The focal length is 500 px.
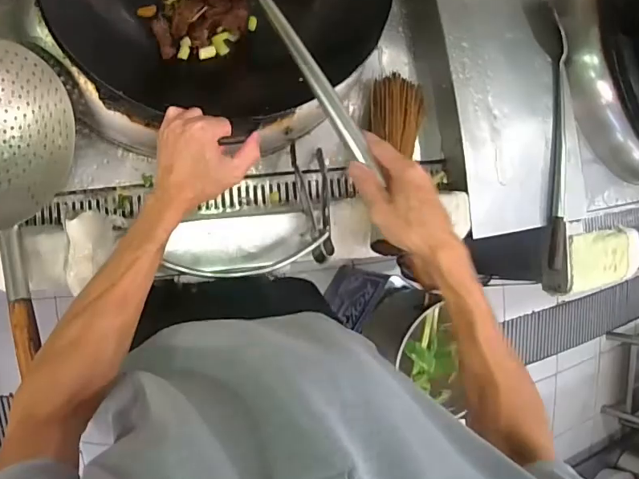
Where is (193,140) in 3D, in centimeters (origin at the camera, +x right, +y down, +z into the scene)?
(-12.1, -9.6, 46.0)

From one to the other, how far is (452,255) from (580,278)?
0.574 metres

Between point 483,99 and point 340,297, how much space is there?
2.292 ft

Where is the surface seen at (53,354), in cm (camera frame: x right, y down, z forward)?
(-20.7, 9.7, 34.6)

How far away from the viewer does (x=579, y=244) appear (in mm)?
827

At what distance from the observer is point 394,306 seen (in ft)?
3.777

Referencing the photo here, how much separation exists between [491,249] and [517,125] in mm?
322

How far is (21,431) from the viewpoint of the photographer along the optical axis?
0.294m

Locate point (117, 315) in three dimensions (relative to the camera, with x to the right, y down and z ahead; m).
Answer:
(-0.171, 0.068, 0.396)

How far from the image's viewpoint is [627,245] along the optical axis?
0.872 m

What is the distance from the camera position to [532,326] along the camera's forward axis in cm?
178.2

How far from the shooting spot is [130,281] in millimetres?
416

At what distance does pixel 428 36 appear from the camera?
0.774 metres

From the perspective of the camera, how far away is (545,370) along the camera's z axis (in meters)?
1.747

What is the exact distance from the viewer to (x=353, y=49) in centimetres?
57.7
